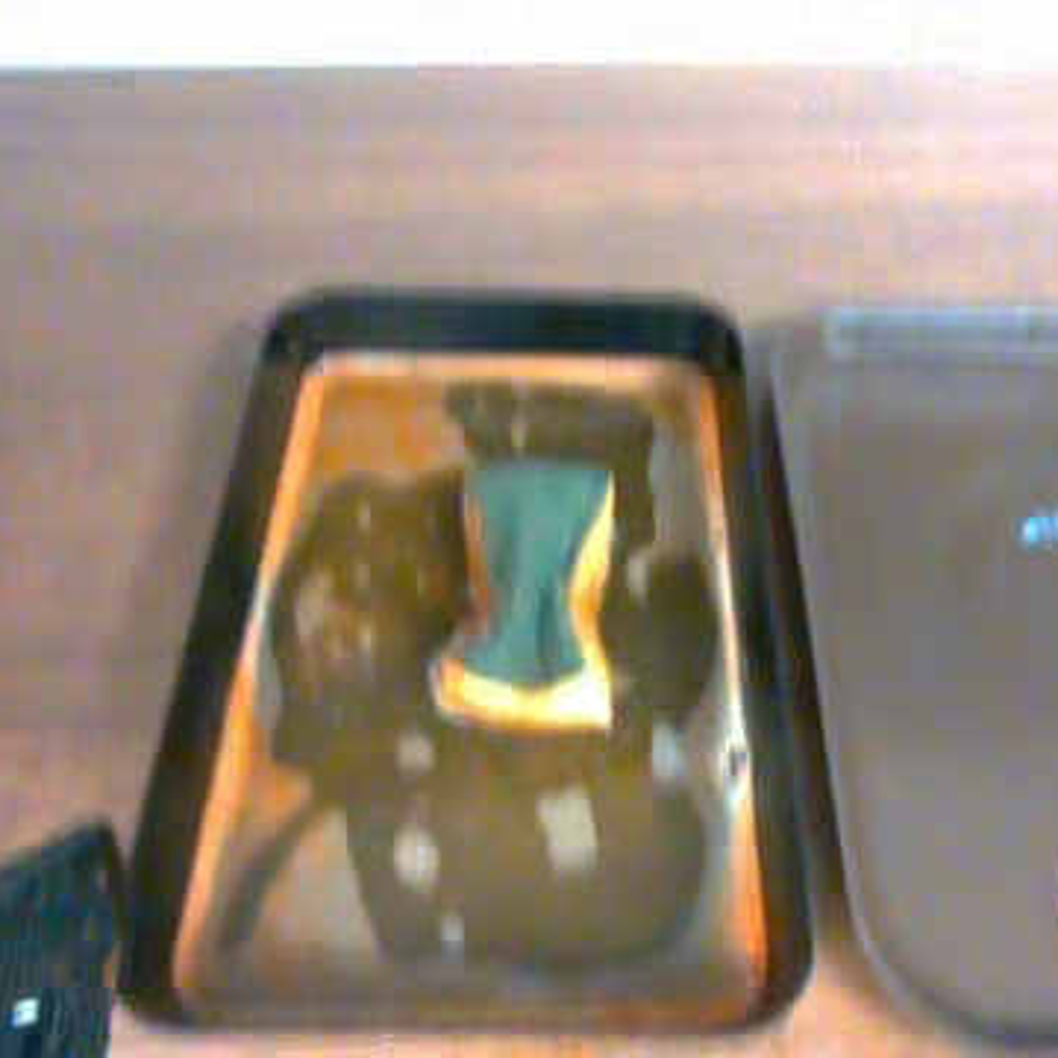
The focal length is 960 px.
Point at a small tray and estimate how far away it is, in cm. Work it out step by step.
Location: (239, 677)
Endpoints: (184, 660), (771, 667)
Apparent span = sqrt((771 - 184)^2 + (667 - 660)^2) = 587 px
Real span: about 19.8 cm
Depth = focal length * real span / apparent span = 960 * 19.8 / 587 = 32.4 cm
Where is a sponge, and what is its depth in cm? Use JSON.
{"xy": [536, 589], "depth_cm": 32.6}
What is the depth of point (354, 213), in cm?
46.6
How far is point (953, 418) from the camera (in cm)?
40.3
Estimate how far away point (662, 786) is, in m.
0.310
